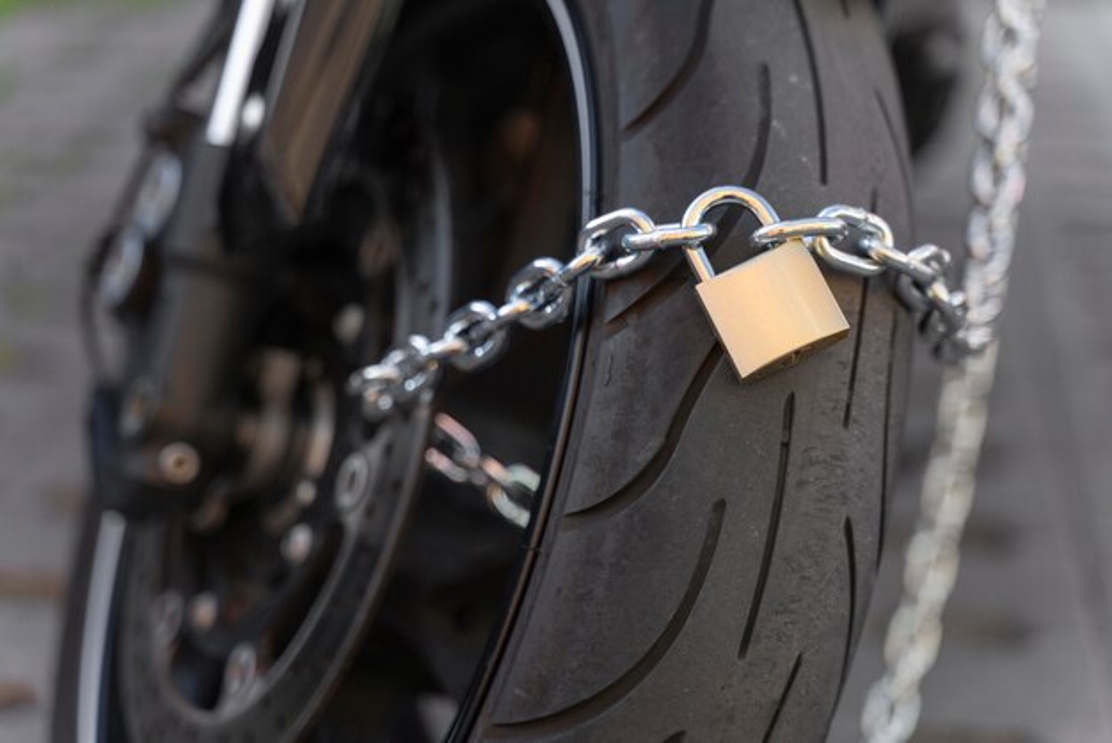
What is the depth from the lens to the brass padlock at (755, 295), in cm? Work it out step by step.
Edges: (709, 188), (796, 355)
Actual span across the view ≈ 6.2 cm
Span in the image = √((796 - 709)² + (355 - 188)²) = 188 px
Focal length ≈ 2340 px
Distance = focal length · actual span / span in the image = 2340 · 6.2 / 188 = 77.2 cm
